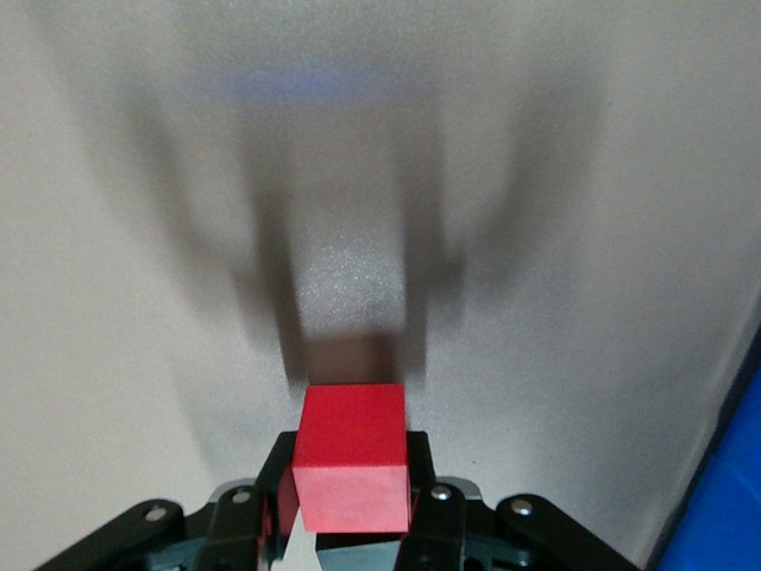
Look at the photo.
Q: How broad is the red cube? Answer in cm.
A: My estimate is 3.4 cm.
Q: What's your best estimate of how long the red cube is? Answer in cm.
A: Maybe 4.8 cm.
Q: How far does the camera sit from the red cube? Answer in cm.
A: Close to 13.9 cm.
